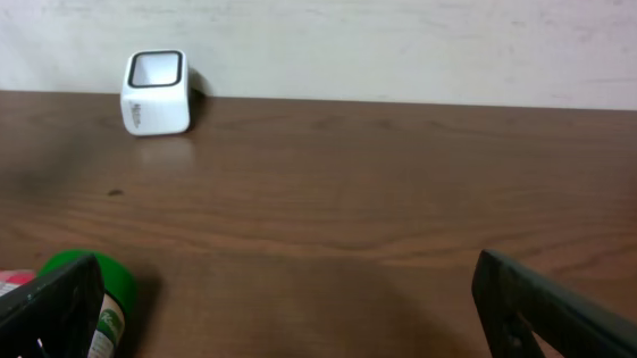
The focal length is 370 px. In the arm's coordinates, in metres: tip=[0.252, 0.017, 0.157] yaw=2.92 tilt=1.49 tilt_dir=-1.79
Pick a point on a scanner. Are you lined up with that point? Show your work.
Scanner: at (159, 92)
Going straight down, the gripper lands: below the picture
Offset right in the picture ≈ -0.169 m
Offset up in the picture ≈ 0.390 m
Picture right, in the arm's axes = (cos(yaw), sin(yaw)) = (cos(2.92), sin(2.92)) = (-0.976, 0.220)
Picture up, in the arm's axes = (-sin(yaw), cos(yaw)) = (-0.220, -0.976)
Move = offset right × picture right + offset up × picture up = -0.169 × (-0.976, 0.220) + 0.390 × (-0.220, -0.976) = (0.079, -0.418) m
Target = tip + move = (0.252, 0.017) + (0.079, -0.418) = (0.331, -0.401) m
Distance to move = √(0.079² + (-0.418)²) = 0.425 m
Lined up (within 0.02 m)? 0.425 ≥ 0.02, so no
